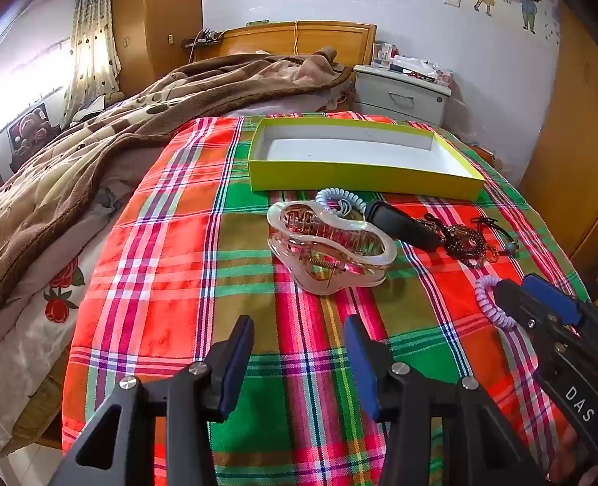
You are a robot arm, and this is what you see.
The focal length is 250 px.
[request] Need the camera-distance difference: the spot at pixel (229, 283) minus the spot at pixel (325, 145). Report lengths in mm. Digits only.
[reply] -157
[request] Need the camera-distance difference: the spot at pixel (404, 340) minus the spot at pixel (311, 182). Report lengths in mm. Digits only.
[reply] -101
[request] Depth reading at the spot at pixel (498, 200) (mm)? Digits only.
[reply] 260
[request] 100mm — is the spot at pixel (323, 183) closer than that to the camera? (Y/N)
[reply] N.
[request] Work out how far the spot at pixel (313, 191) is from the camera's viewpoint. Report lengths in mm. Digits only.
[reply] 243
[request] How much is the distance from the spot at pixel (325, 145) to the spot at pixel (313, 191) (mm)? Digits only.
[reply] 117
